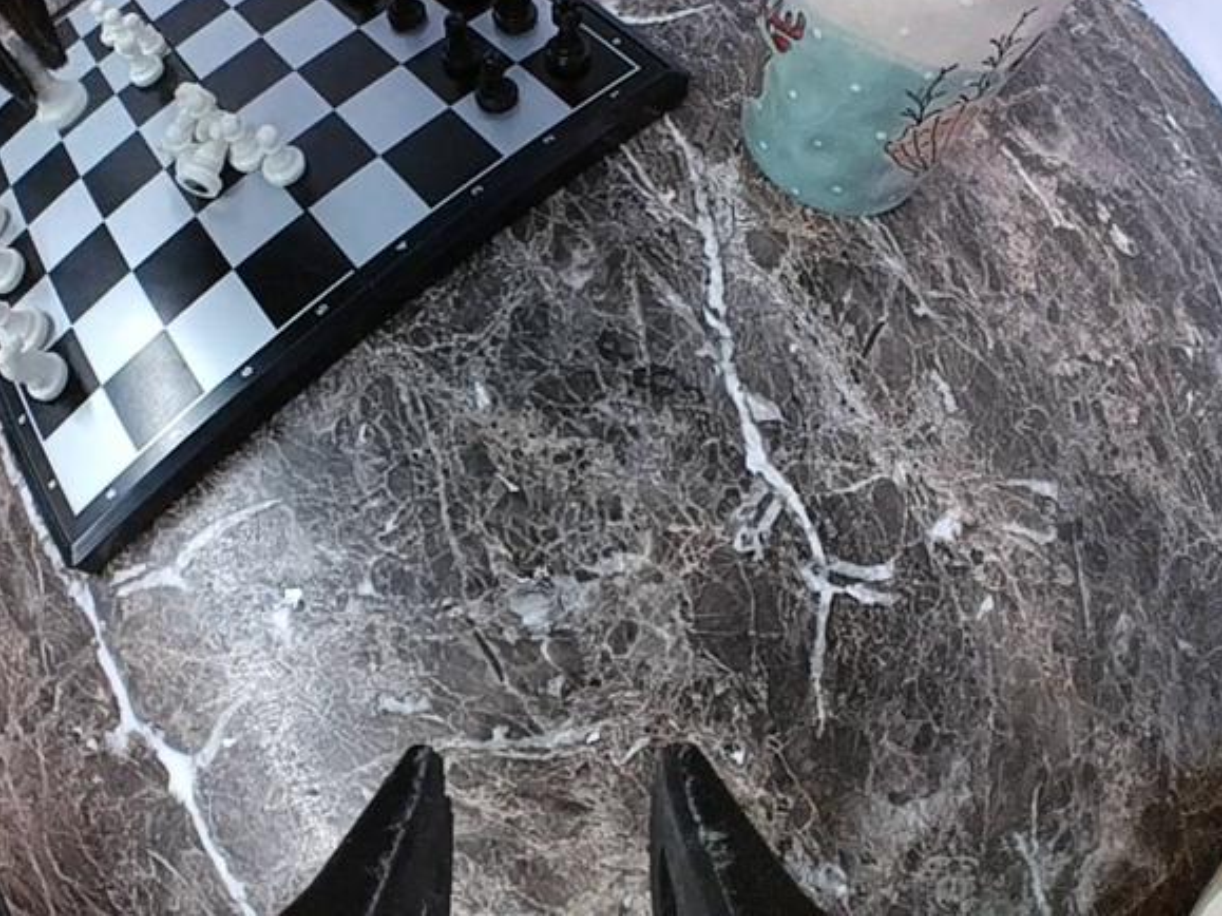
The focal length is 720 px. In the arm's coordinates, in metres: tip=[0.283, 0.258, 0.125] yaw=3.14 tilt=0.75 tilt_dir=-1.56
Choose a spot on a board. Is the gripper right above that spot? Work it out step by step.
Board: at (195, 309)
Spot straight below the gripper: (559, 701)
Gap right in the picture ≈ -0.124 m
Gap up in the picture ≈ 0.124 m
Picture right, in the arm's axes = (cos(yaw), sin(yaw)) = (cos(3.14), sin(3.14)) = (-1.000, 0.002)
Picture up, in the arm's axes = (-sin(yaw), cos(yaw)) = (-0.002, -1.000)
Move = gap right × picture right + gap up × picture up = -0.124 × (-1.000, 0.002) + 0.124 × (-0.002, -1.000) = (0.124, -0.124) m
New position = tip + move = (0.283, 0.258) + (0.124, -0.124) = (0.407, 0.134) m
Distance to move = √(0.124² + (-0.124)²) = 0.175 m
Lined up (within 0.02 m)? 0.175 ≥ 0.02, so no
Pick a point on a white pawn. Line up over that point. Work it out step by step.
White pawn: at (15, 323)
Spot straight below the gripper: (559, 701)
Gap right in the picture ≈ -0.197 m
Gap up in the picture ≈ 0.117 m
Picture right, in the arm's axes = (cos(yaw), sin(yaw)) = (cos(3.14), sin(3.14)) = (-1.000, 0.002)
Picture up, in the arm's axes = (-sin(yaw), cos(yaw)) = (-0.002, -1.000)
Move = gap right × picture right + gap up × picture up = -0.197 × (-1.000, 0.002) + 0.117 × (-0.002, -1.000) = (0.197, -0.117) m
New position = tip + move = (0.283, 0.258) + (0.197, -0.117) = (0.480, 0.141) m
Distance to move = √(0.197² + (-0.117)²) = 0.229 m
Lined up already (within 0.02 m)? 0.229 ≥ 0.02, so no
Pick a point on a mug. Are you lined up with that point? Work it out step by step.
Mug: at (902, 9)
Spot straight below the gripper: (559, 701)
Gap right in the picture ≈ 0.086 m
Gap up in the picture ≈ 0.157 m
Picture right, in the arm's axes = (cos(yaw), sin(yaw)) = (cos(3.14), sin(3.14)) = (-1.000, 0.002)
Picture up, in the arm's axes = (-sin(yaw), cos(yaw)) = (-0.002, -1.000)
Move = gap right × picture right + gap up × picture up = 0.086 × (-1.000, 0.002) + 0.157 × (-0.002, -1.000) = (-0.086, -0.157) m
New position = tip + move = (0.283, 0.258) + (-0.086, -0.157) = (0.197, 0.101) m
Distance to move = √((-0.086)² + (-0.157)²) = 0.179 m
Lined up (within 0.02 m)? 0.179 ≥ 0.02, so no
